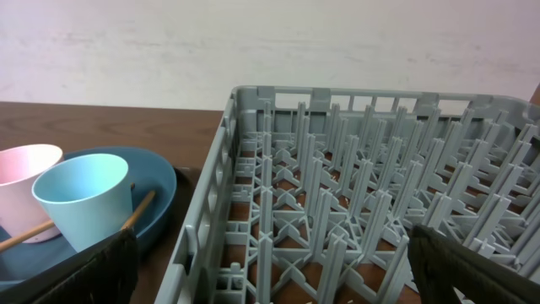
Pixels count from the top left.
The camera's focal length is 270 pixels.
The left-right offset of the pink cup at (25, 160) with respect to the end effector is 26.2 centimetres left.
Relative to the end effector, the light-blue cup at (81, 190) falls on the left.
